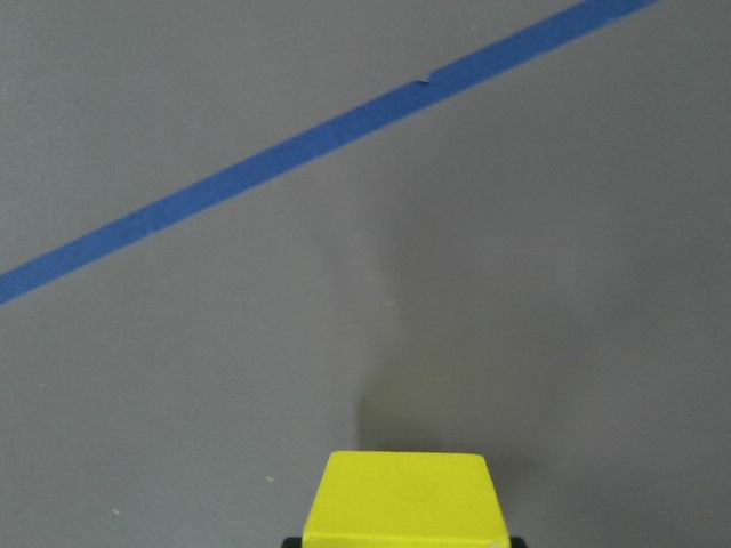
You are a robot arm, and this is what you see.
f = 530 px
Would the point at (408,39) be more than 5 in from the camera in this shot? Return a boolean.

True

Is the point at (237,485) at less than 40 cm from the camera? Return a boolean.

True

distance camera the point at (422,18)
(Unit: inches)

7.3 in or so.

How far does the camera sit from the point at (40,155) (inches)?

The point at (40,155) sits about 8.1 in away.

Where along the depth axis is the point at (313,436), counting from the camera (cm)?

I'd say 19.4 cm.

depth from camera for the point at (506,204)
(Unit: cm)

About 18.3 cm from the camera.

